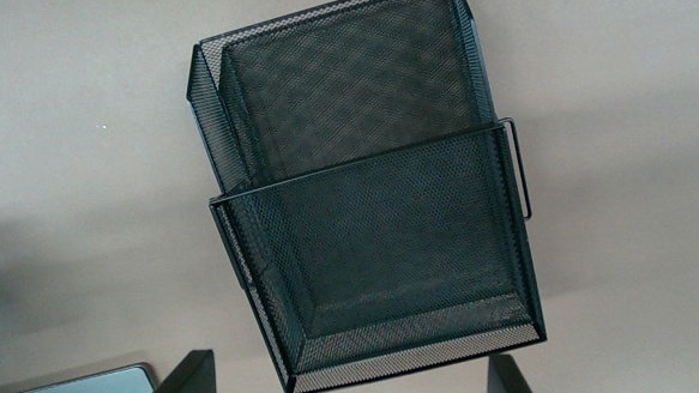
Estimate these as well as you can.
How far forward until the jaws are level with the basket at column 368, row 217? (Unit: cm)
~37.6 centimetres.
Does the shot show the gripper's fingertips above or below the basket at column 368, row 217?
Below.
